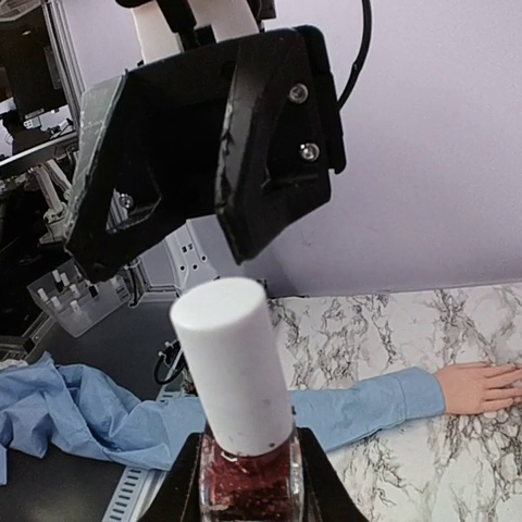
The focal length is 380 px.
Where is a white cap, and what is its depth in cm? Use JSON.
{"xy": [222, 323], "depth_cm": 5.4}
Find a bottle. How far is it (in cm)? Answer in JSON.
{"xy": [250, 473], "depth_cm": 6.3}
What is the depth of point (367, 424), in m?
0.42
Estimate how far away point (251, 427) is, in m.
0.06
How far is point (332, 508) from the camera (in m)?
0.06
